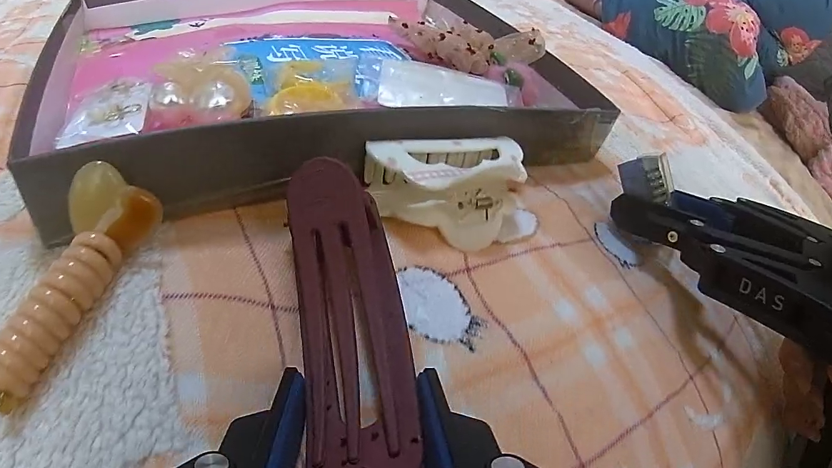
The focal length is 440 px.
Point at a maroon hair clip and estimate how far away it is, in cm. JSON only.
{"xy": [359, 466], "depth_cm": 9.9}
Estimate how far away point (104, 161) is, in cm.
11.6
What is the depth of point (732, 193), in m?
0.269
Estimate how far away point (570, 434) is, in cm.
11.7
